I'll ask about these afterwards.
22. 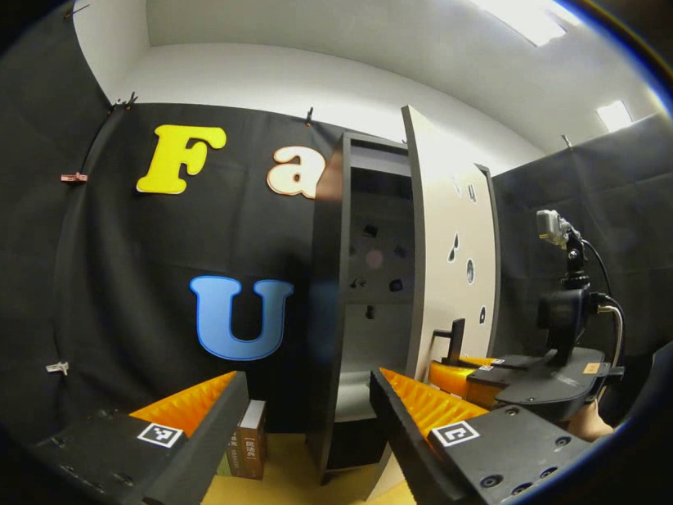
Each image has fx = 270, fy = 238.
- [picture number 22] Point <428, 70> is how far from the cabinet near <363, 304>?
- Approx. 209.6 cm
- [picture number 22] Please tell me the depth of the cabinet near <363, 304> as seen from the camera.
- Approx. 76.3 cm
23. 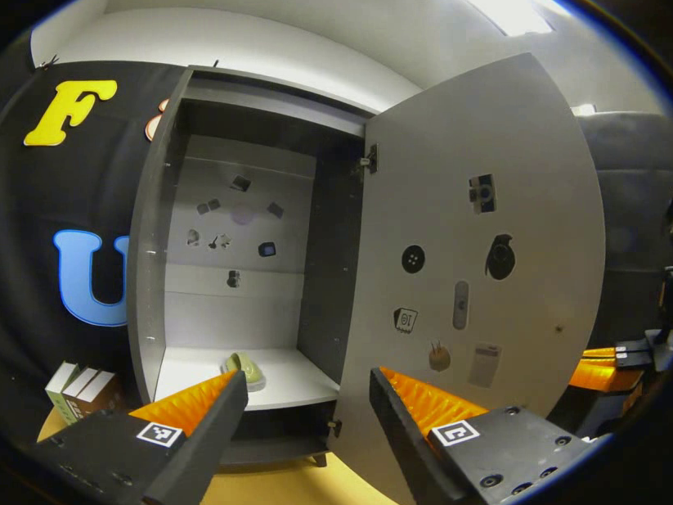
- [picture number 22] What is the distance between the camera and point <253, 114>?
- Approx. 89.9 cm
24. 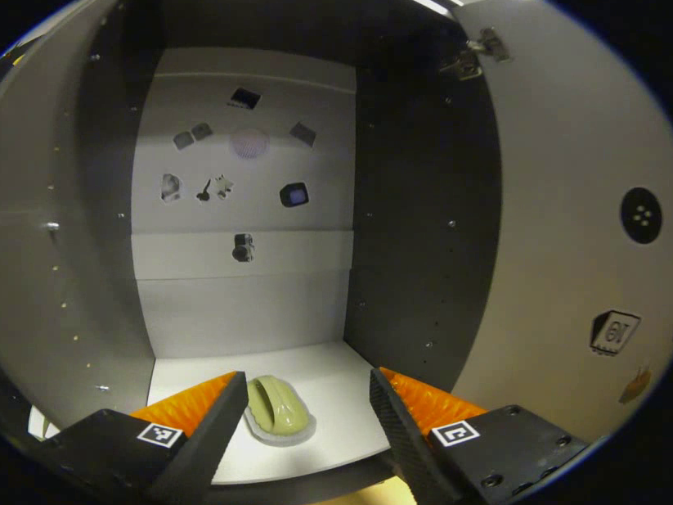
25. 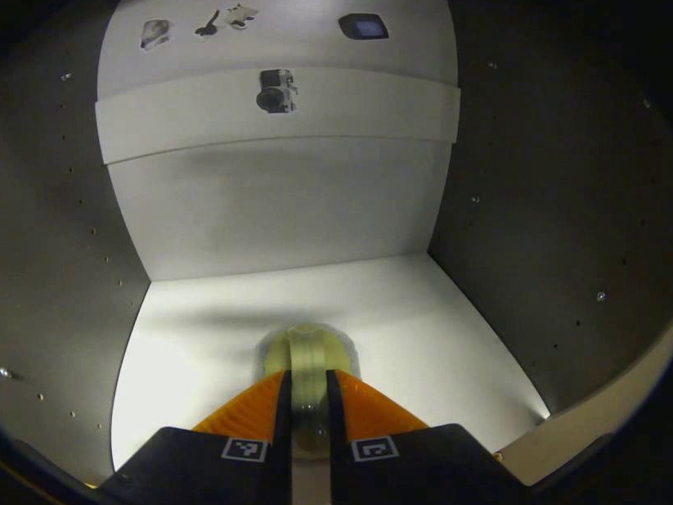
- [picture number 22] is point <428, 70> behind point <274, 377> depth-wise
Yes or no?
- Yes
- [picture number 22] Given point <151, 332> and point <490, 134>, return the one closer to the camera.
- Point <151, 332>
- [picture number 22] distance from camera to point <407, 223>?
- Approx. 84.4 cm
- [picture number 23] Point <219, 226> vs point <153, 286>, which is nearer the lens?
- Point <153, 286>
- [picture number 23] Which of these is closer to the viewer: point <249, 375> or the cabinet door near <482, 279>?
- The cabinet door near <482, 279>
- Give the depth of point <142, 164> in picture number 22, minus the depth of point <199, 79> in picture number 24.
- 39.5 cm
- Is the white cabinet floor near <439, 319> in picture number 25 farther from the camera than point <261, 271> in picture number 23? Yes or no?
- No
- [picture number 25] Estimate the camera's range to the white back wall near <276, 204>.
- Approx. 25.0 cm
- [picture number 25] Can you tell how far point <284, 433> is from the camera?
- Approx. 7.0 cm
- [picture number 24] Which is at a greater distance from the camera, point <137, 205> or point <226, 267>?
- Point <226, 267>
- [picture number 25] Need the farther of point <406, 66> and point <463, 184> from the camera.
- Point <463, 184>
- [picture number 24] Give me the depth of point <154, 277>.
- Approx. 31.6 cm
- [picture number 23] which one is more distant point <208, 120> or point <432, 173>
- Point <208, 120>
